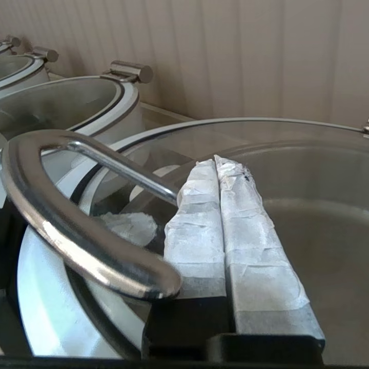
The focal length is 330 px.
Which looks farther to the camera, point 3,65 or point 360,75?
point 3,65

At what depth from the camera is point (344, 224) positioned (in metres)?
0.28

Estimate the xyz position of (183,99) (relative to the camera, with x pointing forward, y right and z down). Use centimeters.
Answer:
(62.6, -0.1, -16.1)

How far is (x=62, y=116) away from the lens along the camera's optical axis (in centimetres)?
62.6

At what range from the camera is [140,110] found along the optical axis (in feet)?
1.82

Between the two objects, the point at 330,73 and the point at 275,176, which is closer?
the point at 275,176

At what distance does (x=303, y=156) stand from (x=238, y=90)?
257 mm

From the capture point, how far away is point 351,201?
10.79 inches

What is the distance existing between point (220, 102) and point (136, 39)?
0.23 m

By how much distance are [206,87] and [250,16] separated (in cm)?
14.7

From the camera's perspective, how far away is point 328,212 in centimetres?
28.4

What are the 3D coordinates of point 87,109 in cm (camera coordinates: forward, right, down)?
(61.1, -17.9, -13.7)

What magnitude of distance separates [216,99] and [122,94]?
0.517ft

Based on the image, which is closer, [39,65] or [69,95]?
[69,95]

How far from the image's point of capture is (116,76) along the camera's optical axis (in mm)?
600

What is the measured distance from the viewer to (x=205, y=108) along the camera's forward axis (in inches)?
23.30

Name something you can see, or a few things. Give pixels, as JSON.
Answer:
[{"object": "steel bar handle", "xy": [65, 226]}]

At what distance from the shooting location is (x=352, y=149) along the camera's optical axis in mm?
277
